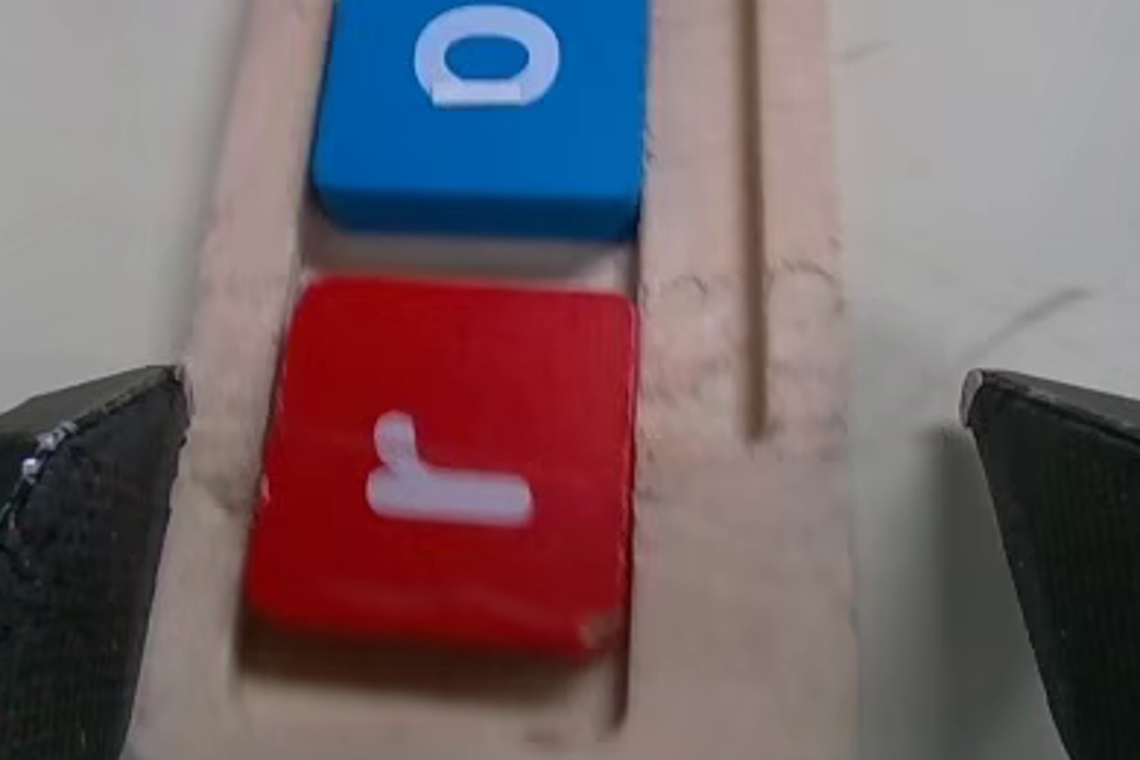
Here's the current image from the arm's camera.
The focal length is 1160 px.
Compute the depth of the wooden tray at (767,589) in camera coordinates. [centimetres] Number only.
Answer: 9.6
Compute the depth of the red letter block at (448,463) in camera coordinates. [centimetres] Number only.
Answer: 9.7
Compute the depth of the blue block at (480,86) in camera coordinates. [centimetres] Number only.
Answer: 11.2
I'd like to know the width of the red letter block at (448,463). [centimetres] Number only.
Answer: 3.1
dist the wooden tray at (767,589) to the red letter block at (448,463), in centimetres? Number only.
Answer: 2.8
